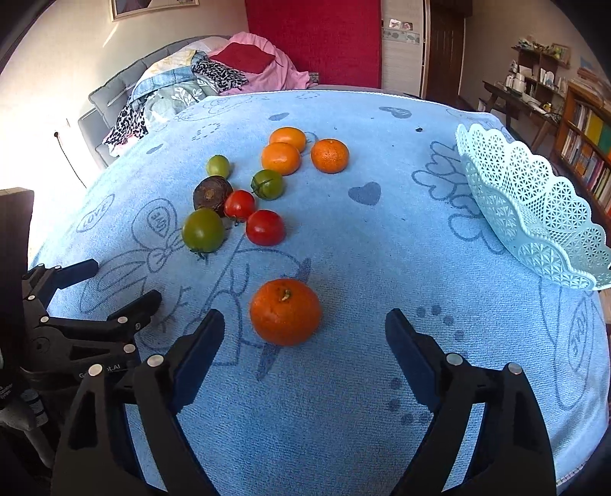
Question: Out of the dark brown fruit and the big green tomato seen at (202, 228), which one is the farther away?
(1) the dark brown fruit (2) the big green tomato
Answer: (1) the dark brown fruit

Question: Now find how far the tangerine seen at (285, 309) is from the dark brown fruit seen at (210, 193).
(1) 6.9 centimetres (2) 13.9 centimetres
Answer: (2) 13.9 centimetres

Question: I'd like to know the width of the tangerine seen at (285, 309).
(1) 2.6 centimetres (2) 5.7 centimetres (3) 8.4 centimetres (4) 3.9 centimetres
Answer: (4) 3.9 centimetres

